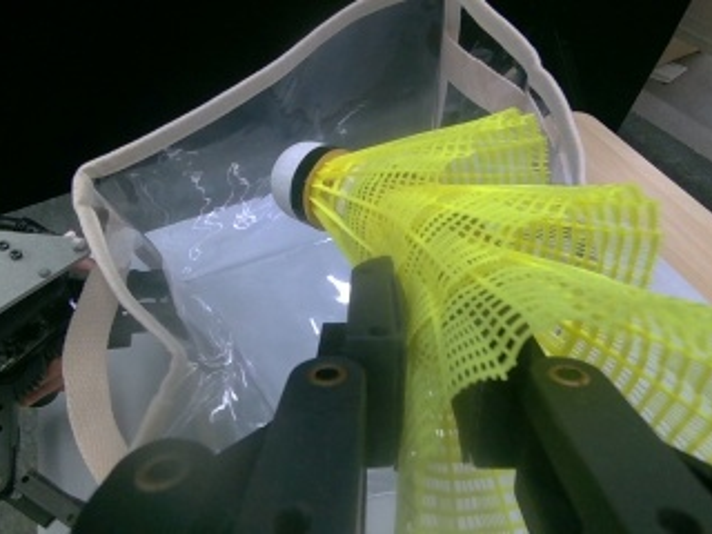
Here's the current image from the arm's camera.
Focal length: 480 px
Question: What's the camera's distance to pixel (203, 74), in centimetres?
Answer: 106.7 cm.

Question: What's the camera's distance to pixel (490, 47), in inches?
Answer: 12.9 in.

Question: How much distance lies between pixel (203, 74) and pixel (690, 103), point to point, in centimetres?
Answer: 157.5 cm.

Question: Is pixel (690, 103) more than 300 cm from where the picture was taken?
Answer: No.

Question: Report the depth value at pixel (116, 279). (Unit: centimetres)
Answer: 21.1 cm.

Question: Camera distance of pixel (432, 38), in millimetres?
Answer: 311 mm.

